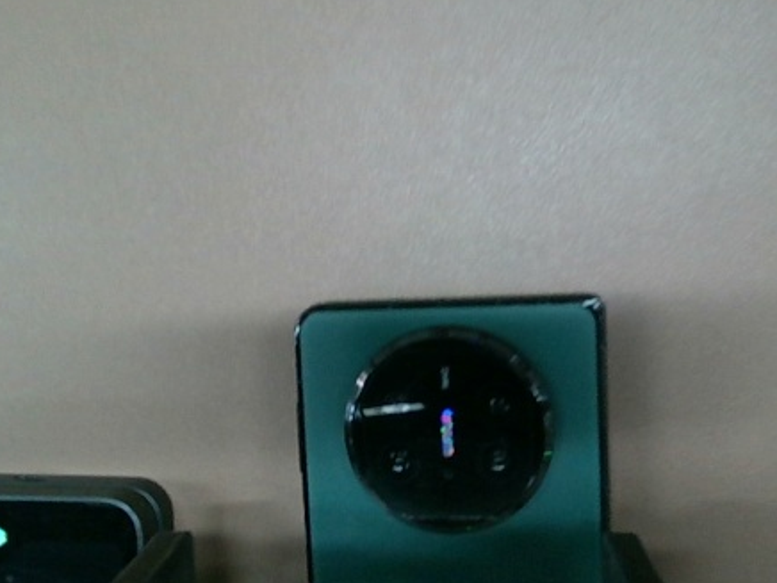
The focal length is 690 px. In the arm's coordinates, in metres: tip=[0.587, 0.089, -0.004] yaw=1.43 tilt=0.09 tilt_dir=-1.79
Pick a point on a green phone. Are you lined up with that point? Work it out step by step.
Green phone: pixel (455, 566)
Where the gripper would land: (398, 548)
Gap right in the image: about 0.016 m
Gap up in the image: about 0.004 m
Image right, in the arm's axes = (cos(yaw), sin(yaw)) = (cos(1.43), sin(1.43)) = (0.140, 0.990)
Image up, in the arm's axes = (-sin(yaw), cos(yaw)) = (-0.990, 0.140)
Move = gap right * image right + gap up * image up = 0.016 * (0.140, 0.990) + 0.004 * (-0.990, 0.140) = (-0.002, 0.016) m
Goal = tip + move = (0.587, 0.089) + (-0.002, 0.016) = (0.585, 0.105) m
Distance to move = sqrt((-0.002)^2 + 0.016^2) = 0.016 m
Lined up (within 0.02 m)? 0.016 < 0.02, so yes
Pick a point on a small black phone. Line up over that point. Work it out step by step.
Small black phone: pixel (18, 551)
Where the gripper would land: (398, 548)
Gap right in the image: about -0.087 m
Gap up in the image: about 0.003 m
Image right, in the arm's axes = (cos(yaw), sin(yaw)) = (cos(1.43), sin(1.43)) = (0.140, 0.990)
Image up, in the arm's axes = (-sin(yaw), cos(yaw)) = (-0.990, 0.140)
Move = gap right * image right + gap up * image up = -0.087 * (0.140, 0.990) + 0.003 * (-0.990, 0.140) = (-0.015, -0.086) m
Goal = tip + move = (0.587, 0.089) + (-0.015, -0.086) = (0.572, 0.003) m
Distance to move = sqrt((-0.015)^2 + (-0.086)^2) = 0.087 m
Lined up before the move (within 0.02 m)? 0.087 >= 0.02, so no
